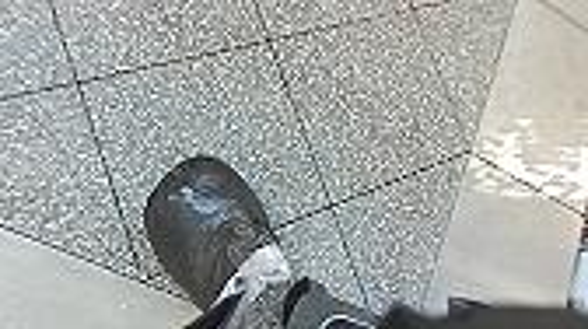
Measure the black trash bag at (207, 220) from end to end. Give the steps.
Actual span ~ 25.8 cm
Edges: (165, 263), (244, 184)
Apparent span = sqrt((244 - 165)**2 + (263 - 184)**2) = 112 px
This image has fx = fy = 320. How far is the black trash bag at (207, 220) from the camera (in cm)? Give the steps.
Distance from the camera = focal length * actual span / apparent span = 320 * 25.8 / 112 = 73.7 cm
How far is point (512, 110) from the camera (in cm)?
120.6
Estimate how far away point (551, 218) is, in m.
1.17
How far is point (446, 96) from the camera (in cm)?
113.1
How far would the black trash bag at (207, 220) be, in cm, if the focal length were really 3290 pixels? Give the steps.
Distance from the camera = focal length * actual span / apparent span = 3290 * 25.8 / 112 = 757.9 cm
